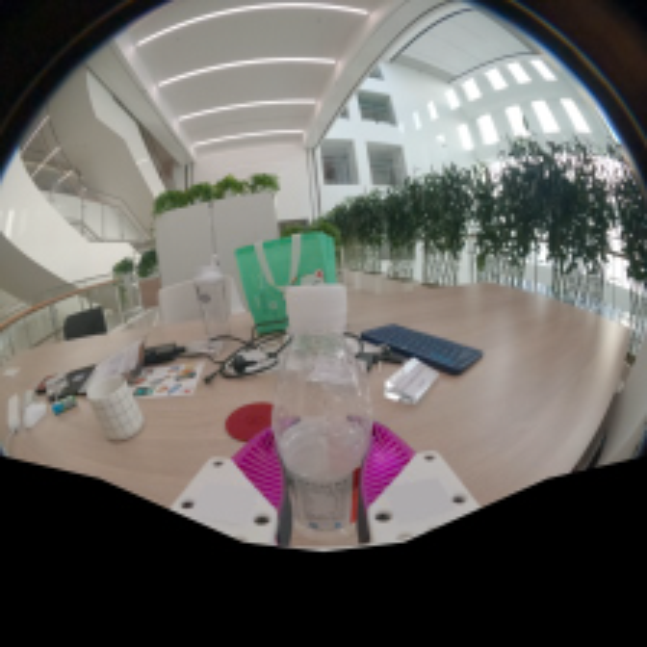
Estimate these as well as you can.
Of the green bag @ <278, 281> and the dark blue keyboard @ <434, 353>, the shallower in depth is the dark blue keyboard.
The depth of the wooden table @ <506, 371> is 36.6 centimeters.
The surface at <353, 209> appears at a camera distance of 418.3 centimeters.
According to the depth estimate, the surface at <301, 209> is 629.9 centimeters from the camera.
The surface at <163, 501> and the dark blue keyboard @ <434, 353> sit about 49.5 centimeters from each other.
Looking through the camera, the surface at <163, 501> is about 16.8 centimeters away.
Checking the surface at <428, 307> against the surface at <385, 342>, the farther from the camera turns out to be the surface at <428, 307>.
